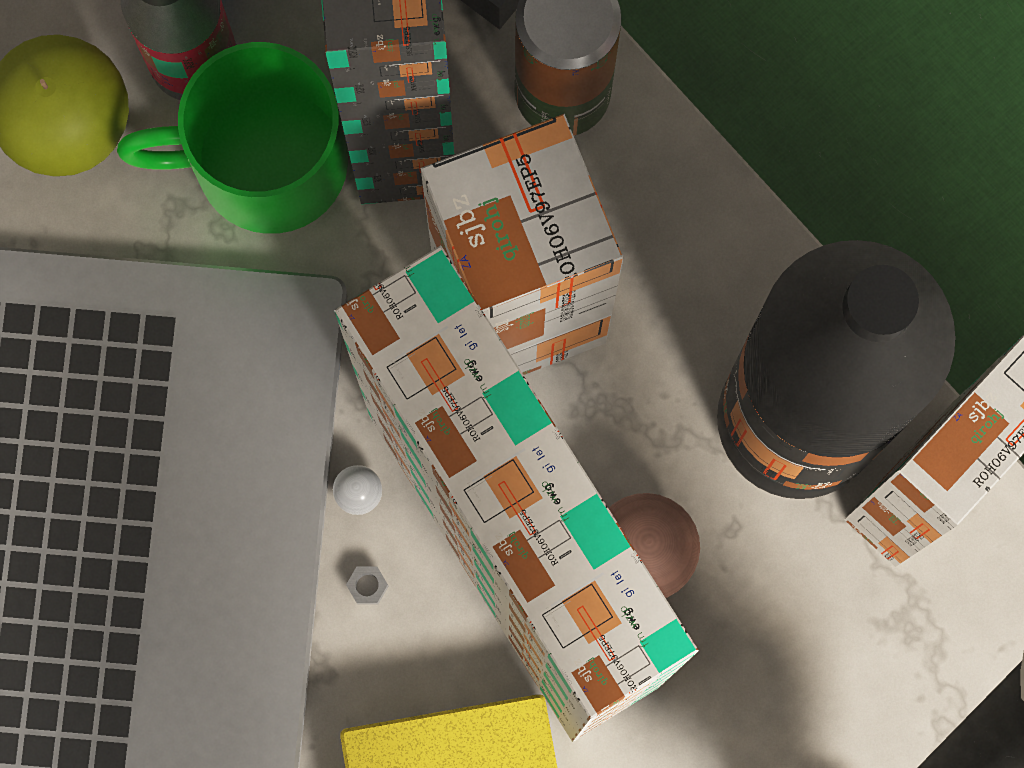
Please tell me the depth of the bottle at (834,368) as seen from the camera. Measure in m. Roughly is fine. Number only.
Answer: 1.1
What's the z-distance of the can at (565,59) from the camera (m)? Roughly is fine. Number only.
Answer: 1.3
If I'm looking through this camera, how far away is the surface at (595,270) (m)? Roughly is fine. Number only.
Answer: 1.2
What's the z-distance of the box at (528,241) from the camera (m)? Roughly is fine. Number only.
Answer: 1.2
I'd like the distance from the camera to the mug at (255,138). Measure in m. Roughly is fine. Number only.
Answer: 1.4
